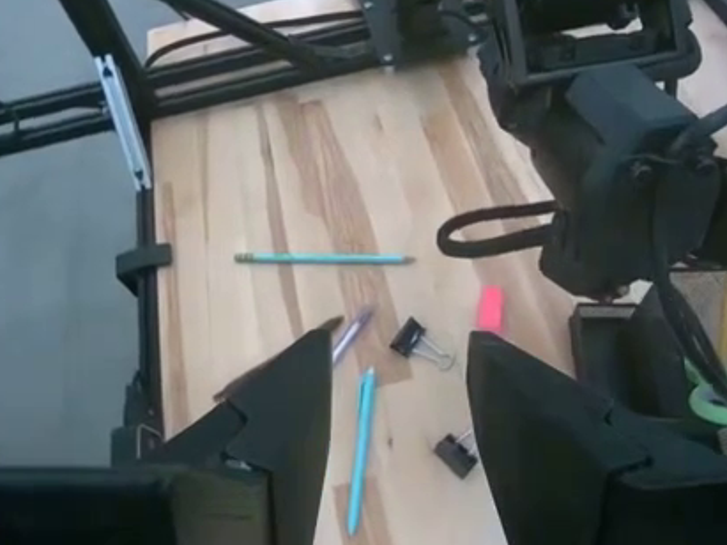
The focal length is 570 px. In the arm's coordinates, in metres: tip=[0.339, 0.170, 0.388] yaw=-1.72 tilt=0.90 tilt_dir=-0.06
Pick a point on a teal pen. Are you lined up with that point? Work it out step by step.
Teal pen: at (370, 374)
Going straight down, the gripper lands at: (413, 532)
Error right in the picture ~ -0.033 m
Error up in the picture ~ 0.132 m
Picture right, in the arm's axes = (cos(yaw), sin(yaw)) = (cos(-1.72), sin(-1.72)) = (-0.149, -0.989)
Picture up, in the arm's axes = (-sin(yaw), cos(yaw)) = (0.989, -0.149)
Move = error right * picture right + error up * picture up = -0.033 * (-0.149, -0.989) + 0.132 * (0.989, -0.149) = (0.135, 0.013) m
Target = tip + move = (0.339, 0.170) + (0.135, 0.013) = (0.474, 0.183) m
Distance to move = sqrt(0.135**2 + 0.013**2) = 0.136 m
Lined up (within 0.02 m)? 0.136 >= 0.02, so no
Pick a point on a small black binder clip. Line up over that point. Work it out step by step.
Small black binder clip: at (409, 345)
Going straight down, the gripper lands at: (413, 532)
Error right in the picture ~ 0.004 m
Error up in the picture ~ 0.157 m
Picture right, in the arm's axes = (cos(yaw), sin(yaw)) = (cos(-1.72), sin(-1.72)) = (-0.149, -0.989)
Picture up, in the arm's axes = (-sin(yaw), cos(yaw)) = (0.989, -0.149)
Move = error right * picture right + error up * picture up = 0.004 * (-0.149, -0.989) + 0.157 * (0.989, -0.149) = (0.155, -0.027) m
Target = tip + move = (0.339, 0.170) + (0.155, -0.027) = (0.494, 0.143) m
Distance to move = sqrt(0.155**2 + (-0.027)**2) = 0.157 m
Lined up already (within 0.02 m)? 0.157 >= 0.02, so no
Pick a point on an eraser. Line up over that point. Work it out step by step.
Eraser: at (492, 317)
Going straight down, the gripper lands at: (413, 532)
Error right in the picture ~ 0.083 m
Error up in the picture ~ 0.182 m
Picture right, in the arm's axes = (cos(yaw), sin(yaw)) = (cos(-1.72), sin(-1.72)) = (-0.149, -0.989)
Picture up, in the arm's axes = (-sin(yaw), cos(yaw)) = (0.989, -0.149)
Move = error right * picture right + error up * picture up = 0.083 * (-0.149, -0.989) + 0.182 * (0.989, -0.149) = (0.168, -0.109) m
Target = tip + move = (0.339, 0.170) + (0.168, -0.109) = (0.507, 0.061) m
Distance to move = sqrt(0.168**2 + (-0.109)**2) = 0.200 m
Lined up already (within 0.02 m)? 0.200 >= 0.02, so no
